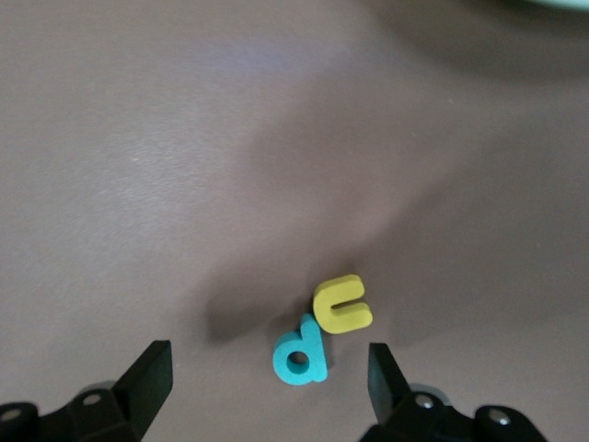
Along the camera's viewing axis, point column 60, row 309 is 6.8in out.
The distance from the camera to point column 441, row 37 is 5.4in.
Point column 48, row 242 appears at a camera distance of 6.5in.
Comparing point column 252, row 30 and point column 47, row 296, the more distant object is point column 47, row 296.
